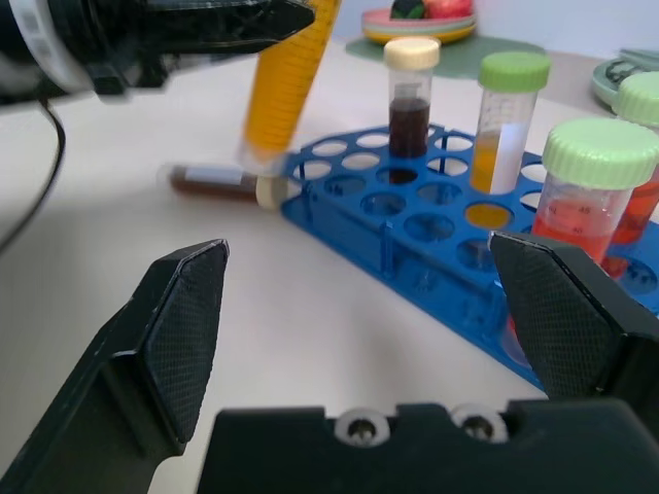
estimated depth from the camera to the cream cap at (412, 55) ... 24.3 centimeters
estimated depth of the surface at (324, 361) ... 21.0 centimeters
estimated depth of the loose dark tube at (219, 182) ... 32.1 centimeters
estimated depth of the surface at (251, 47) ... 16.7 centimeters
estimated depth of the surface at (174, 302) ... 7.0 centimeters
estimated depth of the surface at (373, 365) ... 20.7 centimeters
